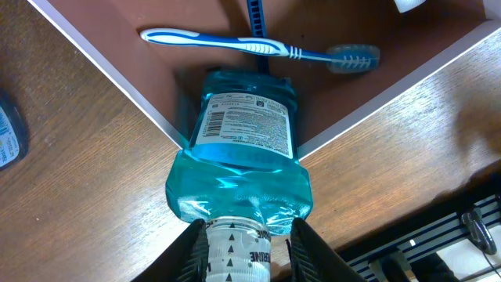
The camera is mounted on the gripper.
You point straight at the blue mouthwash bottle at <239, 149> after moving 0.6 centimetres to the left and 0.8 centimetres up.
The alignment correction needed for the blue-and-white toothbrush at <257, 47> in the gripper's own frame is 0.6 centimetres to the right and 5.1 centimetres up.
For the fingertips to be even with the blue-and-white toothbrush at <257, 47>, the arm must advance 13.7 centimetres.
